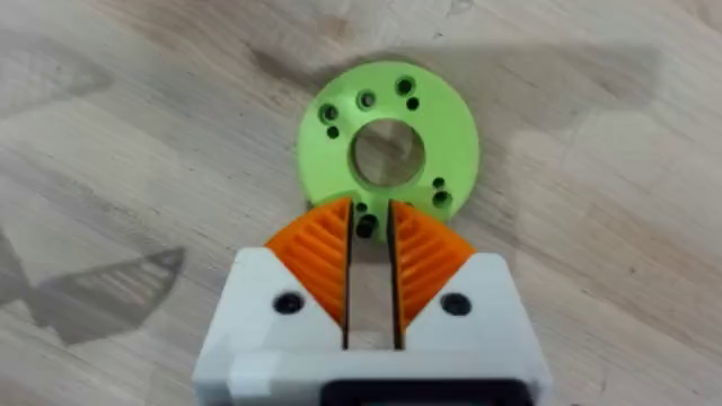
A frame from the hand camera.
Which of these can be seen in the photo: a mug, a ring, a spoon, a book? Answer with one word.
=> Ring
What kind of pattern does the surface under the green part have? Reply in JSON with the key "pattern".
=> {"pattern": "wood grain"}
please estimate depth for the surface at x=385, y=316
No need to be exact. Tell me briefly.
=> Close to 243mm.
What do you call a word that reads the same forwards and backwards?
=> A word that reads the same both ways is called a palindrome.
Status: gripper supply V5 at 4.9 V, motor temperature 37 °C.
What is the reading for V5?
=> V5 reads 4.9 V.
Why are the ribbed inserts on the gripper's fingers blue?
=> They aren't blue; the ribbed inserts are orange.
